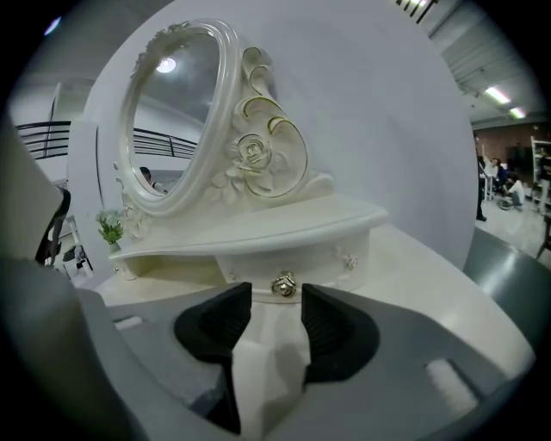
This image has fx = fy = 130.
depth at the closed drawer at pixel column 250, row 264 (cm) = 13
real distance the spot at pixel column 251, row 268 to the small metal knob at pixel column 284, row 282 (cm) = 4
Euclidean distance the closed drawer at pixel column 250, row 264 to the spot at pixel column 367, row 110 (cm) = 32
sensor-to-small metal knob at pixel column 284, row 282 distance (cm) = 12
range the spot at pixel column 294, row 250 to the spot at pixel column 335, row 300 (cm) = 5
